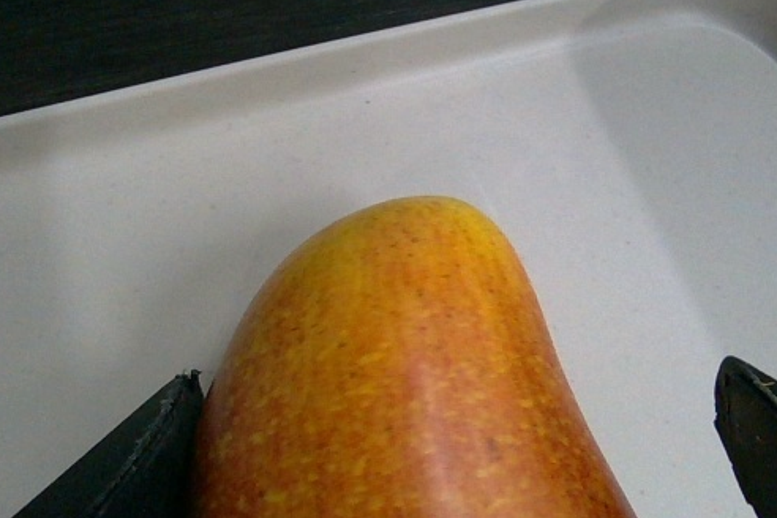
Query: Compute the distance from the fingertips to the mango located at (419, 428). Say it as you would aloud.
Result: three centimetres
